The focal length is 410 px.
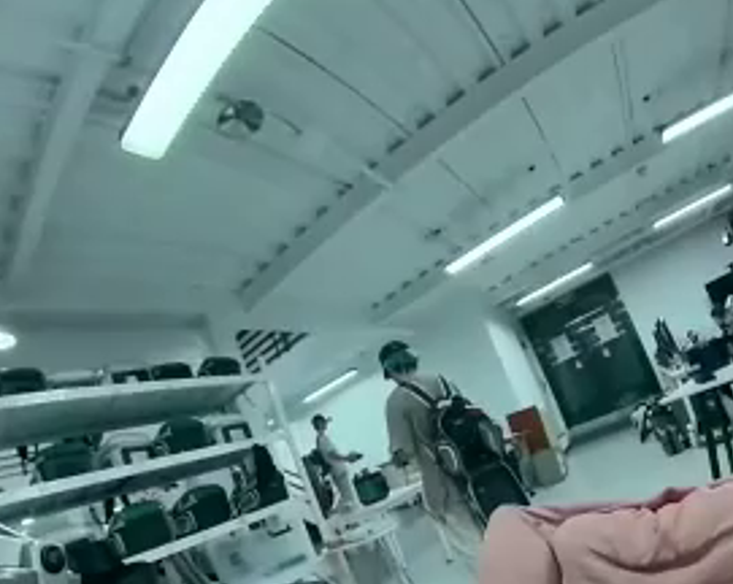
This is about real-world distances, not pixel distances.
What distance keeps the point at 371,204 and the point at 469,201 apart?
1278 mm

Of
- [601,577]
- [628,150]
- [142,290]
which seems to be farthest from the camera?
[628,150]

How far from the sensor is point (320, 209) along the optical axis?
327.4cm

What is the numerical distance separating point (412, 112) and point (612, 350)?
407.5 centimetres

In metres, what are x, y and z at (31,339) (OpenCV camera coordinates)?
(-2.272, 0.161, 2.305)

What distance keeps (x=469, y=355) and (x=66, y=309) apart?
4.206 metres

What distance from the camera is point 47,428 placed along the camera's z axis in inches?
71.04

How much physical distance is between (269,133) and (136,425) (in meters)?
2.018

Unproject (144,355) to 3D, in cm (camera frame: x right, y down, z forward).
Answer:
(-167.2, 39.9, 283.3)

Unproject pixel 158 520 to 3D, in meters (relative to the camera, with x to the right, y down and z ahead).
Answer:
(-1.088, 1.123, 1.704)

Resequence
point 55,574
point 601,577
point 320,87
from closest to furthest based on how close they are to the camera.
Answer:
point 55,574, point 601,577, point 320,87

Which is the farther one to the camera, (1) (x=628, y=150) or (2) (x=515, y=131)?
(1) (x=628, y=150)

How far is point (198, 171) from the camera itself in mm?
2433

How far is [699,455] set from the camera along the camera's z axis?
3027 mm

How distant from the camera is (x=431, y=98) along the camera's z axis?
8.921 feet

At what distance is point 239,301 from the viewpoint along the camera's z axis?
3.634 m

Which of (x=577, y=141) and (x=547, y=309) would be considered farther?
(x=547, y=309)

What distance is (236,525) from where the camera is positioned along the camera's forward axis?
1.915 metres

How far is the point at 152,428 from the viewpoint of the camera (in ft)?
7.808

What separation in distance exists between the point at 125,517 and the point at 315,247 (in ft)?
7.723

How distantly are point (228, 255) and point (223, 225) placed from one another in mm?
363

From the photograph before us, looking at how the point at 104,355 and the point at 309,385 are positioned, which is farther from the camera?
the point at 309,385

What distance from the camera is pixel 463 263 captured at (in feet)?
12.915
